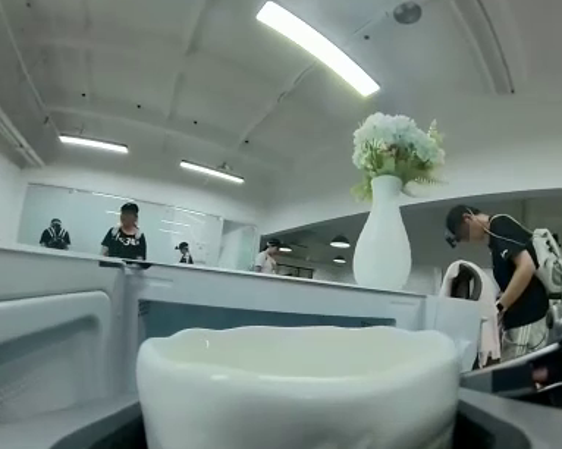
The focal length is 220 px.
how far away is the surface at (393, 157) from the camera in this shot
It's roughly 0.38 m from the lens.
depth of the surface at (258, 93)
Approximately 3.44 m.
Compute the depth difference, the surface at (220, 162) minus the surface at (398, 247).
The gap is 4.94 m.
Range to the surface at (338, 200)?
About 3.82 m from the camera.
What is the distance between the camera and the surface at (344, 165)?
3.82 m or so.
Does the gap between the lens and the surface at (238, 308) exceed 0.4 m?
No
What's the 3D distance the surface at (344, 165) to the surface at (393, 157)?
Roughly 3.67 m.
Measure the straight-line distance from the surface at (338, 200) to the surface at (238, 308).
Best guess: 3.80 m.
